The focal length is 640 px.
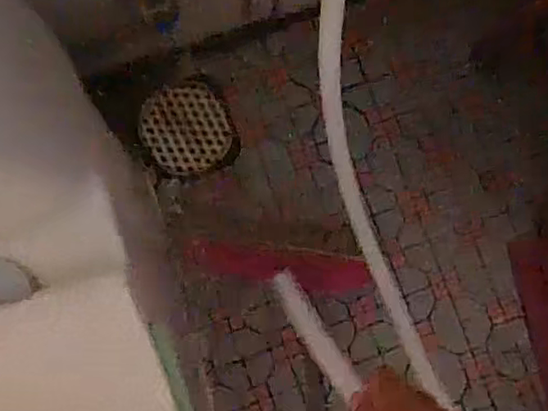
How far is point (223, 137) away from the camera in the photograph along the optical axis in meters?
0.933

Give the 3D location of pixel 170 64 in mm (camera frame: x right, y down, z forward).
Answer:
(-148, -203, 923)

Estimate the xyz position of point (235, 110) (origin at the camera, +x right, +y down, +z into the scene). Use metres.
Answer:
(-0.056, -0.137, 0.931)

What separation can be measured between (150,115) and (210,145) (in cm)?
9.5

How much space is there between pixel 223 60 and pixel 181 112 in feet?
0.316

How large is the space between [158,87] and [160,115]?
0.135ft

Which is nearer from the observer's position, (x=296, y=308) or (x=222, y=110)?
(x=296, y=308)

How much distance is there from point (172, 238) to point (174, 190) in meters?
0.070

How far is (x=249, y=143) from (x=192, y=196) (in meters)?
0.112

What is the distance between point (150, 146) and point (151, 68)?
0.367 ft

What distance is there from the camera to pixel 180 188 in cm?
92.5

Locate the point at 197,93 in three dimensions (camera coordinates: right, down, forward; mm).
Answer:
(-111, -162, 928)

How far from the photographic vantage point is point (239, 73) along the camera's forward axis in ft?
3.042

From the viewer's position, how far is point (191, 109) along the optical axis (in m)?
0.930

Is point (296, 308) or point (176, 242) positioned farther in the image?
point (176, 242)

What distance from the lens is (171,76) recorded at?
926 mm

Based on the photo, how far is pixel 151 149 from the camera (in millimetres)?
929

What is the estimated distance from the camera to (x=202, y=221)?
0.930 meters

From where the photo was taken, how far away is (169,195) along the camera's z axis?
36.24 inches

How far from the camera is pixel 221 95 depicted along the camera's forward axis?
0.929m
